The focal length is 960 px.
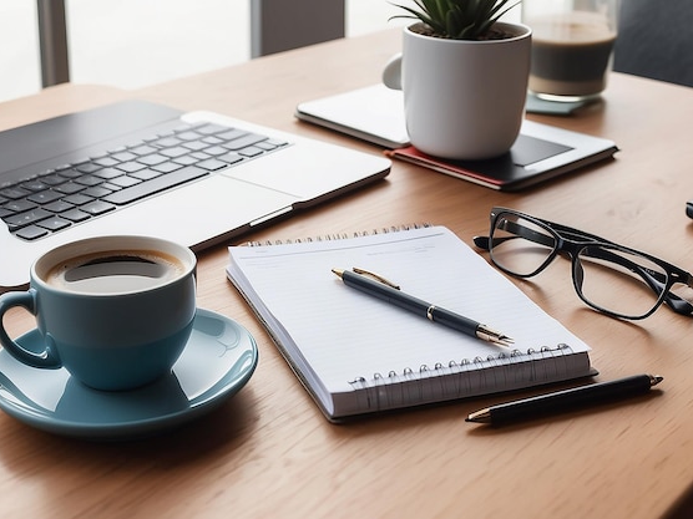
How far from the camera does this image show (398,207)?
99 centimetres

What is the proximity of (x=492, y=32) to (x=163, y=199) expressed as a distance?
432mm

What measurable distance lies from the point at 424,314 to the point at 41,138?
61cm

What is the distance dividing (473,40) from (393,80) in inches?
8.7

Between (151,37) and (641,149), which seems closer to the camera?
(641,149)

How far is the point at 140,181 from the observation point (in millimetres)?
984

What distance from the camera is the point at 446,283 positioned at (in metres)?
0.78

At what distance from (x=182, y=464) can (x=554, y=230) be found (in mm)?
432

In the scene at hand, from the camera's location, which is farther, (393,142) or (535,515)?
(393,142)

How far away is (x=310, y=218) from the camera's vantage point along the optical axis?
37.6 inches

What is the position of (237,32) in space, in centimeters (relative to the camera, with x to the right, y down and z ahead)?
(-42, -88, 370)

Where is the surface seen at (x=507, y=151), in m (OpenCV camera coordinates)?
(0.19, -0.13, 1.12)

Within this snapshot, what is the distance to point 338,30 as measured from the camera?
9.85 ft

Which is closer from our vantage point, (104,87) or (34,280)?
(34,280)

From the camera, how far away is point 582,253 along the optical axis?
86 cm

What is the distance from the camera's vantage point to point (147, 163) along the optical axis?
1.03m

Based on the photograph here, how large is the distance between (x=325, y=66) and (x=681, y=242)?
0.75 meters

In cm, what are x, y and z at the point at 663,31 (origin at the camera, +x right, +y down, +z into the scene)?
(61, -44, 184)

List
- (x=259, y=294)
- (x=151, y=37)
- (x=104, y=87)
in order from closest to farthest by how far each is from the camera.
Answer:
(x=259, y=294)
(x=104, y=87)
(x=151, y=37)

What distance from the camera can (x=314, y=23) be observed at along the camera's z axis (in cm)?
291

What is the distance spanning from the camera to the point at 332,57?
1.58m

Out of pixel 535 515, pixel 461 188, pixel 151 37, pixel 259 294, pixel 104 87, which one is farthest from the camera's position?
pixel 151 37

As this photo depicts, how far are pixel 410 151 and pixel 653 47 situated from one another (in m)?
0.92
